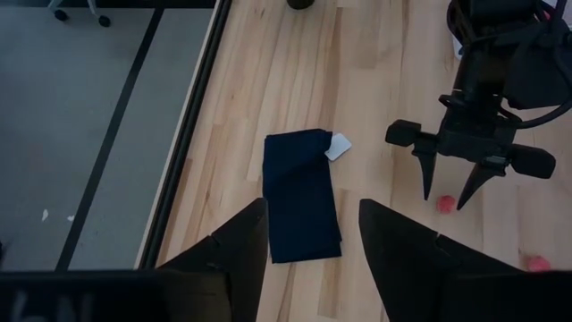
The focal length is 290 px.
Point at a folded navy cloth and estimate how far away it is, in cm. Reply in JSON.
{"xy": [302, 193], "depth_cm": 48.7}
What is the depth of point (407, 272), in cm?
7.2
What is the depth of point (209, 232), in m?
0.51
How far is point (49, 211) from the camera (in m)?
1.61
